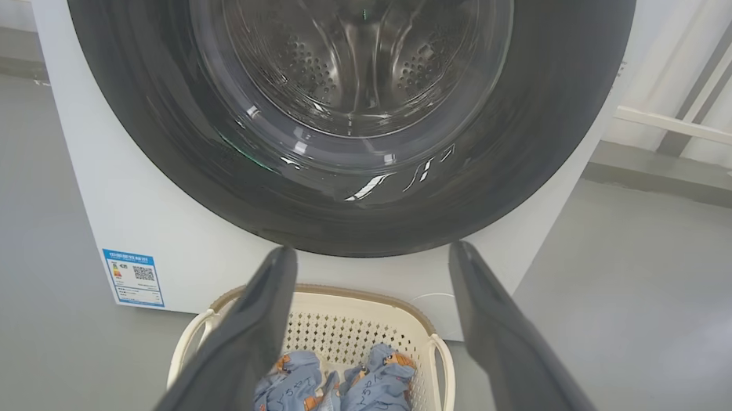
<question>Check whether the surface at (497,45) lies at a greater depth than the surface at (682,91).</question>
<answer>No</answer>
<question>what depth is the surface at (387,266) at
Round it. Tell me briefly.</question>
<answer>Estimated at 0.54m.</answer>
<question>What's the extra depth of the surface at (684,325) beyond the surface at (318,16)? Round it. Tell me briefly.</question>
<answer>Something like 0.40m.</answer>
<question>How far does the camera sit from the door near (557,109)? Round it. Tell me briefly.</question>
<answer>Looks like 0.36m.</answer>
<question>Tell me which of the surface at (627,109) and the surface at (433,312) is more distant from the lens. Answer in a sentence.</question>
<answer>I'd go with the surface at (627,109).</answer>
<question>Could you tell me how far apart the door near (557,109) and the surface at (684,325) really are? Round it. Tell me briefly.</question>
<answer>0.77m</answer>
